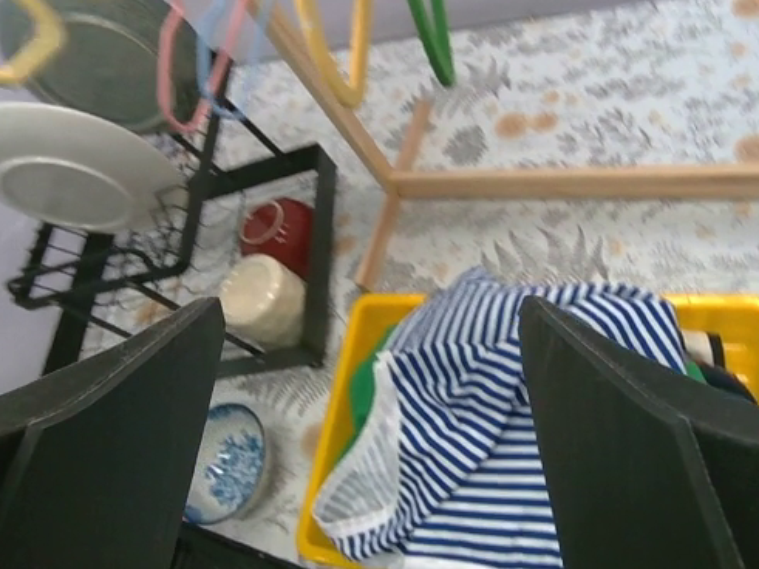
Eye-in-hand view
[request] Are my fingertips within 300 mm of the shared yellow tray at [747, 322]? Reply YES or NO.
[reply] NO
